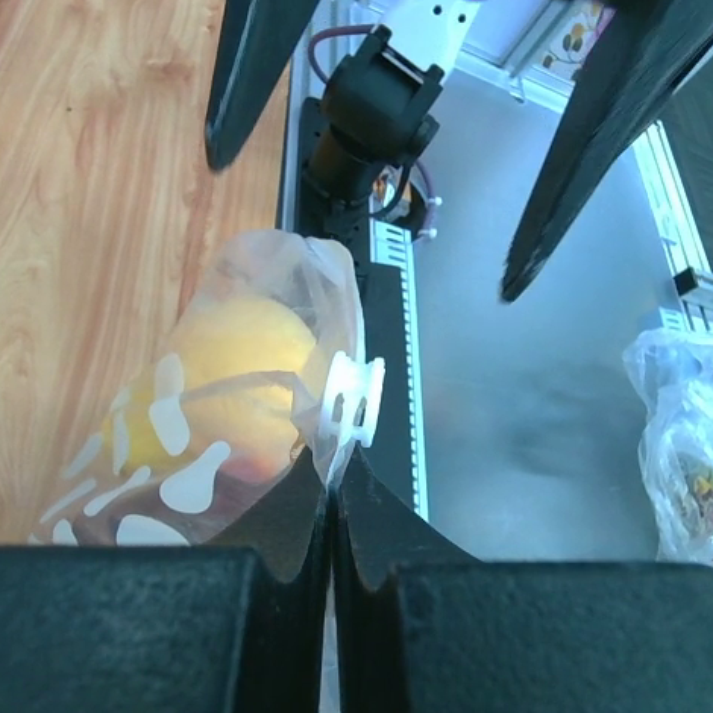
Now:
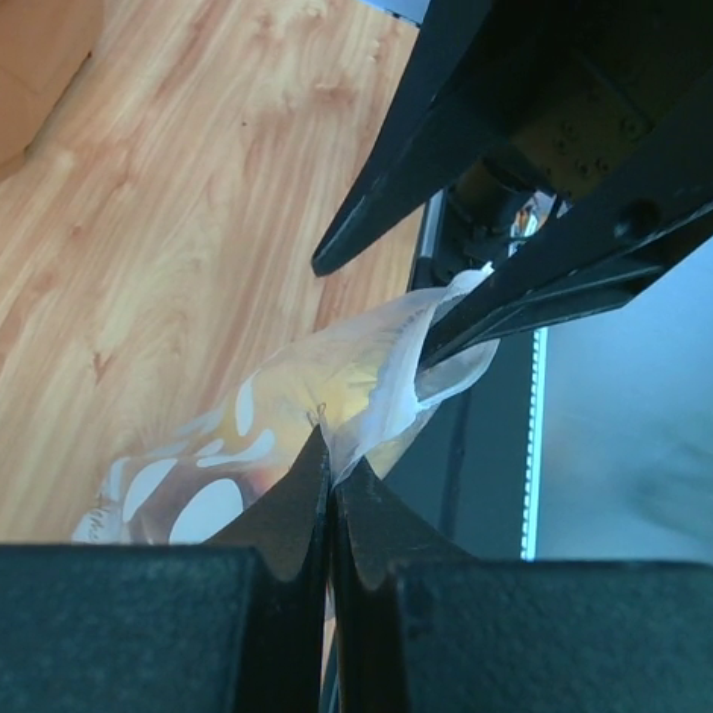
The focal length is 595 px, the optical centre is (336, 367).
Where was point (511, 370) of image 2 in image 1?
[386, 345]
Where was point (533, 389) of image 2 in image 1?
[408, 360]
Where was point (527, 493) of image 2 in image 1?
[414, 465]
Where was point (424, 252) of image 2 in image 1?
[284, 228]
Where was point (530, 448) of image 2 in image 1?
[412, 419]
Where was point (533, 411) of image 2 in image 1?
[411, 383]
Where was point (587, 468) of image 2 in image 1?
[468, 429]
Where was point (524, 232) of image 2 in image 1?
[382, 202]
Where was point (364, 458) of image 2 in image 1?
on the gripper
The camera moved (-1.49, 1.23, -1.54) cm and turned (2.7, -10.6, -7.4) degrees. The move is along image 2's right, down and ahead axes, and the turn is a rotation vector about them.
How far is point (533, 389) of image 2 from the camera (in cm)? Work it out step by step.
In image 1: (408, 360)
Lens distortion: small
With the camera's turn undone = (408, 360) rotated by (-2.7, 10.6, 7.4) degrees = (522, 405)
Disparity in y = 405 - 389 = 16 px
Pixels from centre = 405 - 367 = 38 px
Depth = (focal length * move down - pixels from centre * move ahead) / disparity = (595 * 1.23 - 38 * (-1.54)) / 16 = (731.85 - (-58.52)) / 16 = 790.37 / 16 = 49.4 cm
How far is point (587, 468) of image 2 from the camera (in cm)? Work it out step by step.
In image 1: (468, 429)
Lens distortion: small
With the camera's turn undone = (468, 429) rotated by (-2.7, 10.6, 7.4) degrees = (579, 487)
Disparity in y = 487 - 468 = 19 px
Pixels from centre = 487 - 367 = 120 px
Depth = (focal length * move down - pixels from centre * move ahead) / disparity = (595 * 1.23 - 120 * (-1.54)) / 19 = (731.85 - (-184.8)) / 19 = 916.65 / 19 = 48.2 cm
